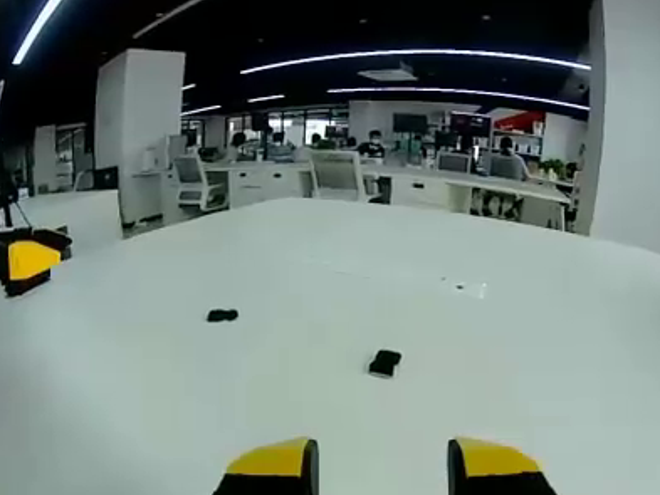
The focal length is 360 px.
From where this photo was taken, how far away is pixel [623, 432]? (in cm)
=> 16.5 cm.
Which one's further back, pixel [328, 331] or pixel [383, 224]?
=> Pixel [383, 224].
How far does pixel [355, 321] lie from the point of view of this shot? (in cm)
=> 35.4 cm.
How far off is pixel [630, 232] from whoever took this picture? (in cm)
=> 176.0 cm.
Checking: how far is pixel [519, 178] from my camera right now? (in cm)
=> 365.3 cm.
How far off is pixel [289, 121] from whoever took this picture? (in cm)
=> 534.4 cm.
